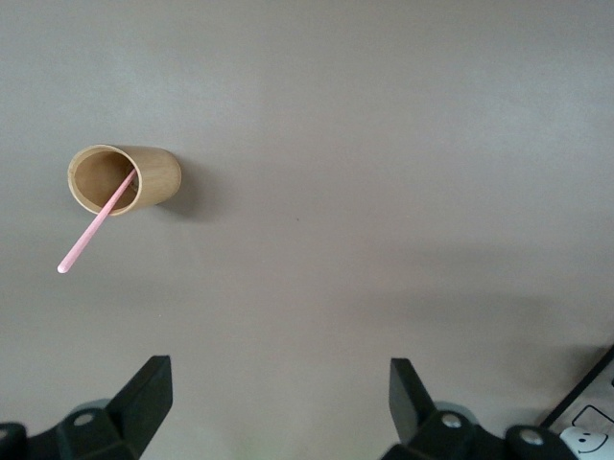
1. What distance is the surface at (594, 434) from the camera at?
approx. 592 millimetres
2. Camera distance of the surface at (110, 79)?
approx. 503 millimetres
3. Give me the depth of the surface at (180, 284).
approx. 563 millimetres
